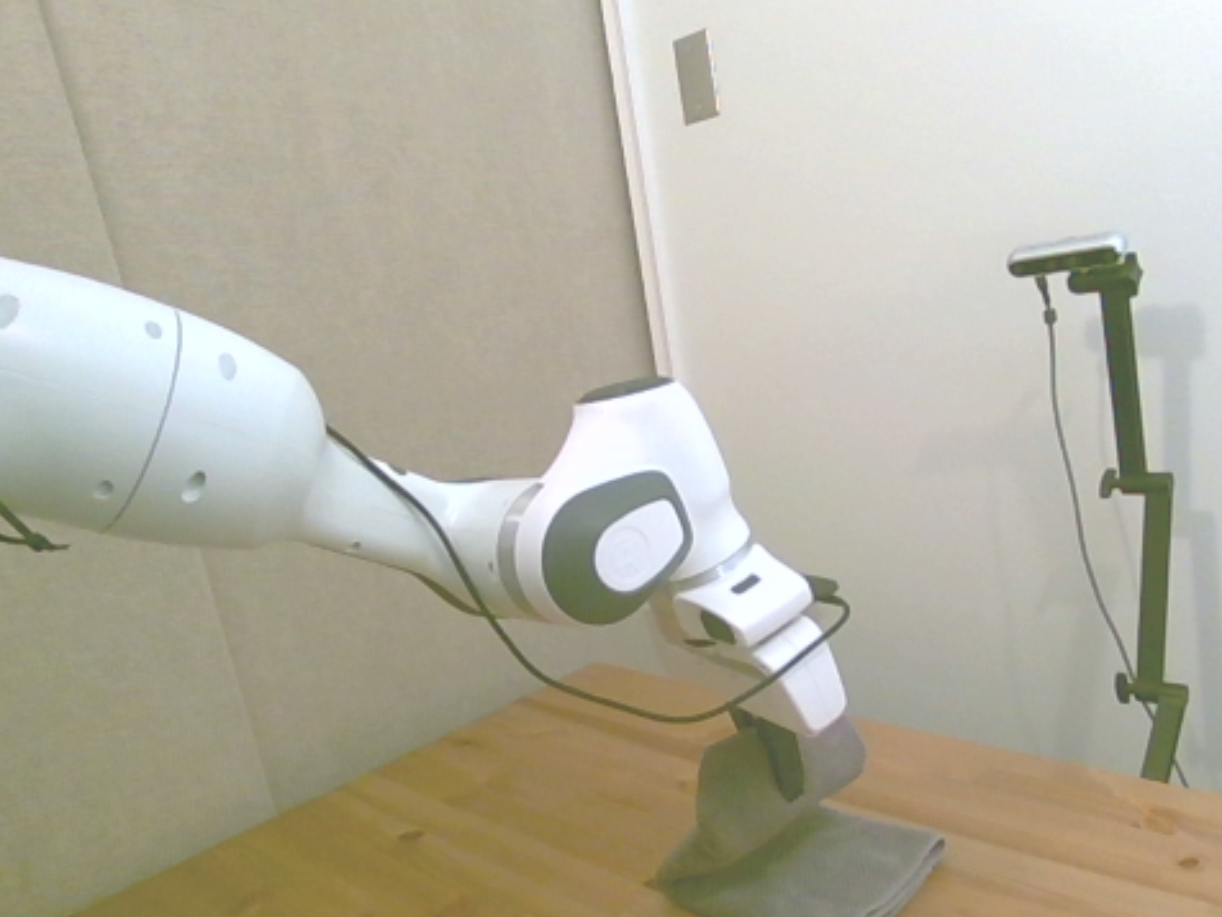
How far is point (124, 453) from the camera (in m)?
0.426
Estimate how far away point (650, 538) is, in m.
0.625
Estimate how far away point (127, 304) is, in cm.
43.7
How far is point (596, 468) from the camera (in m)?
0.626
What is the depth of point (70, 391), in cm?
40.9
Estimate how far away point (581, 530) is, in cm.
59.8
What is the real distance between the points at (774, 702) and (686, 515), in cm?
15.2
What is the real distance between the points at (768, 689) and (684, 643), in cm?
10.9
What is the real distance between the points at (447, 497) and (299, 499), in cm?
17.6
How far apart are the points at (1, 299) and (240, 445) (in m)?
0.101
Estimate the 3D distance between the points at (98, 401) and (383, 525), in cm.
22.5
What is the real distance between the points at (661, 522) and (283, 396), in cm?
23.1
